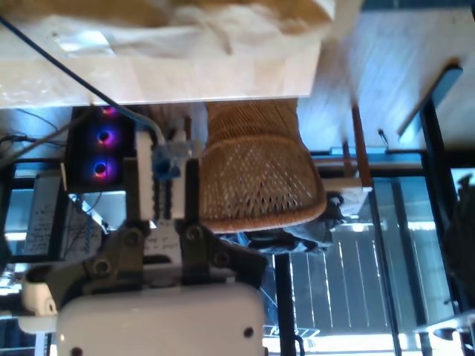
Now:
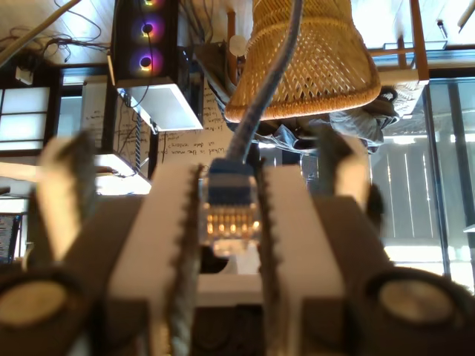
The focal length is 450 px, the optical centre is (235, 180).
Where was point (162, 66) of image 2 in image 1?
[116, 173]
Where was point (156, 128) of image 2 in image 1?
[108, 228]
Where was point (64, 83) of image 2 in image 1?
[16, 176]
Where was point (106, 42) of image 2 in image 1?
[62, 140]
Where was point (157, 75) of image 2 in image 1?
[111, 182]
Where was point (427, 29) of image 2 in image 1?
[369, 137]
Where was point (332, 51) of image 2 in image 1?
[281, 167]
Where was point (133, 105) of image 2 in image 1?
[85, 210]
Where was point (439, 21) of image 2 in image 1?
[380, 130]
